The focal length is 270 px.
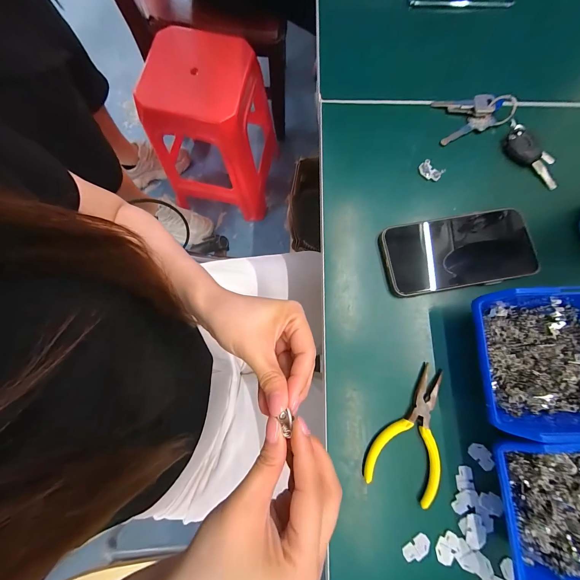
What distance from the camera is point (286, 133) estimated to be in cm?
117.5

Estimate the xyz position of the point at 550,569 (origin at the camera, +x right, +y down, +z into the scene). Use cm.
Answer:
(21.4, 22.9, 21.9)

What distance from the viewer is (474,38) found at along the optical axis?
403 mm

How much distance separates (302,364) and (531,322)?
23.3 centimetres

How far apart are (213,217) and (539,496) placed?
111.4cm

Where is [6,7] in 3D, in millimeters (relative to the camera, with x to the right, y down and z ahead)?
(-386, -385, 364)

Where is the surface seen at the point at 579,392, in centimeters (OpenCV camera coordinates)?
(26.5, 9.4, 24.5)

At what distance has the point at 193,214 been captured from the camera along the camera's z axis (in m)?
1.023

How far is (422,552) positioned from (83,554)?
651 millimetres

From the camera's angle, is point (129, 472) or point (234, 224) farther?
point (234, 224)

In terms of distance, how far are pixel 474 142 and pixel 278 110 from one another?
0.932m

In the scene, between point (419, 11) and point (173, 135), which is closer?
point (419, 11)

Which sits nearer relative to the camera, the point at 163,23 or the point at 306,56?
the point at 163,23

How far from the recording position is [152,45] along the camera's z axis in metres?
0.781

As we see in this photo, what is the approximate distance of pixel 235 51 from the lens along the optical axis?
72.1cm

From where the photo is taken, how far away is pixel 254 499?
6.57 inches

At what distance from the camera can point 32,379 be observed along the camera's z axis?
161 millimetres

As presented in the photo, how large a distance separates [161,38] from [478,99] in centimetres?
88.1

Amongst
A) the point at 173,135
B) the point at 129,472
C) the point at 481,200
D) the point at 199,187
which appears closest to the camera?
the point at 129,472

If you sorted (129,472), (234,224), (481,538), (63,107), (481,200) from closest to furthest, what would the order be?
(129,472) < (481,538) < (481,200) < (63,107) < (234,224)

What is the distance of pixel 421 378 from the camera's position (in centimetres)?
27.0

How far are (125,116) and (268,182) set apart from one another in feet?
2.345

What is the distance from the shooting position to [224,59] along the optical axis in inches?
29.66
